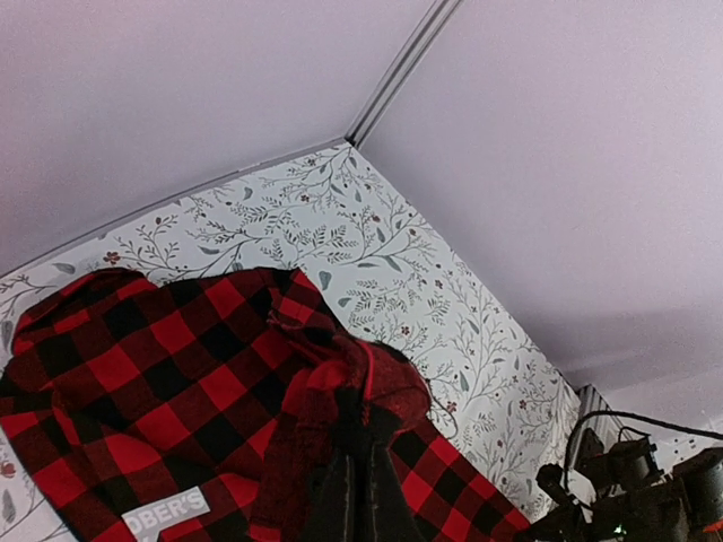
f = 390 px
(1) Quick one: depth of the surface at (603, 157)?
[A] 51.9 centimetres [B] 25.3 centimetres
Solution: [A] 51.9 centimetres
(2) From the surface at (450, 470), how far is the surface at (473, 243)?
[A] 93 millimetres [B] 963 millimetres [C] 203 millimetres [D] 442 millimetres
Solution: [D] 442 millimetres
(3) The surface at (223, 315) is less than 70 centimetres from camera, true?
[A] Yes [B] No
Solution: [A] Yes
